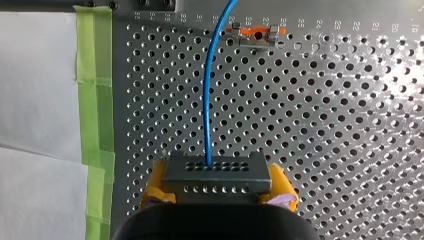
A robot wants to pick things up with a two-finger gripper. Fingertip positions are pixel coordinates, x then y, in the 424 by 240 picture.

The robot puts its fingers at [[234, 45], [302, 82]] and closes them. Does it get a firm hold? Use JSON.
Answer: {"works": false, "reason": "slips"}

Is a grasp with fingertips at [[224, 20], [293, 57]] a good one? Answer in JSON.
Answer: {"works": true}

